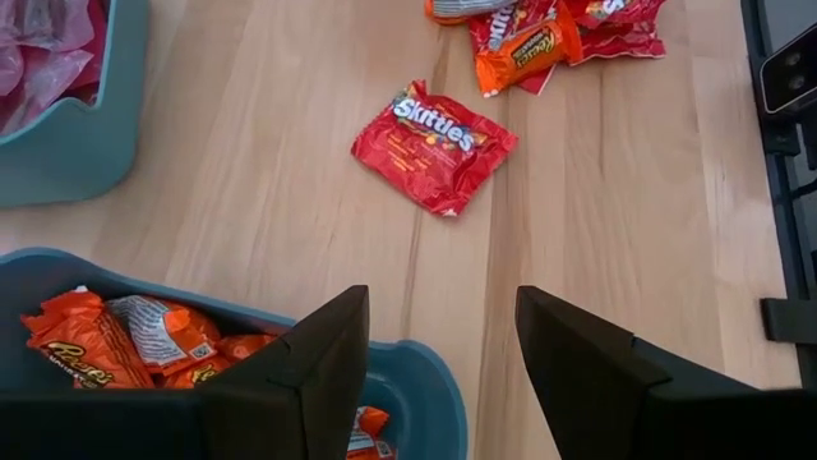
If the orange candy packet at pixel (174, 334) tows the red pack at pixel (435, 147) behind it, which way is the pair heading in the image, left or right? left
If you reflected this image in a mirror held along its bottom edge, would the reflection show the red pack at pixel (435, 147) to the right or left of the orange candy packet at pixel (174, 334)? right
